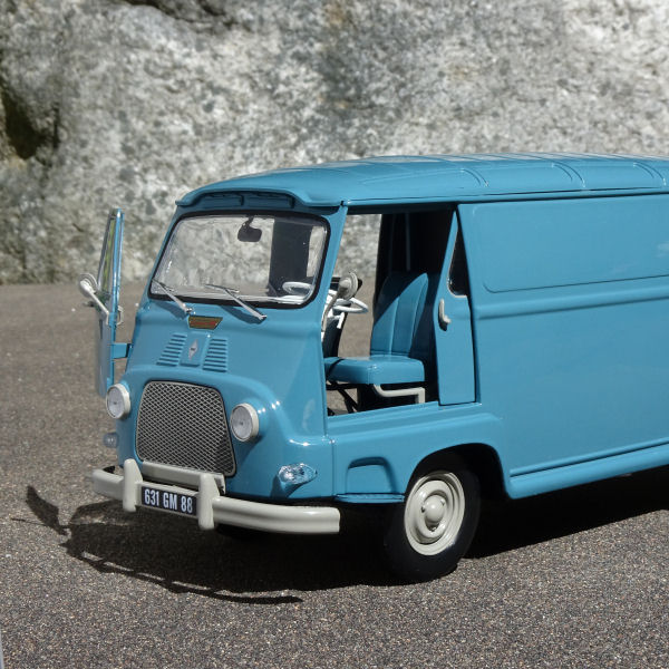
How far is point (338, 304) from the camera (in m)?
0.428
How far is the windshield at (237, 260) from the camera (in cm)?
43.6
